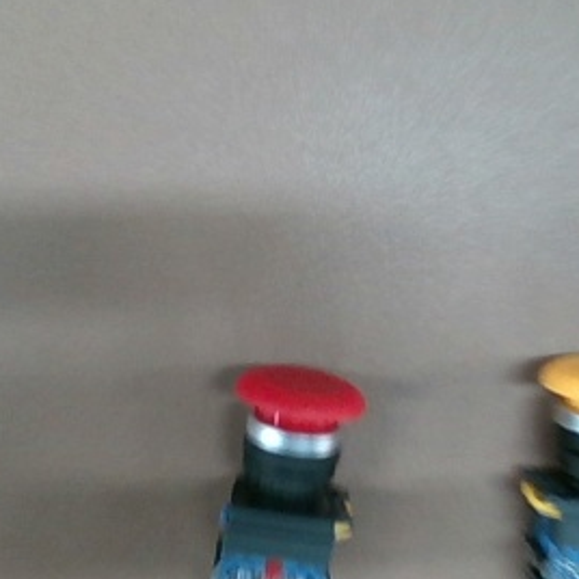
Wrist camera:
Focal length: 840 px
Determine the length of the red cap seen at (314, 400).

About 37 millimeters, I think.

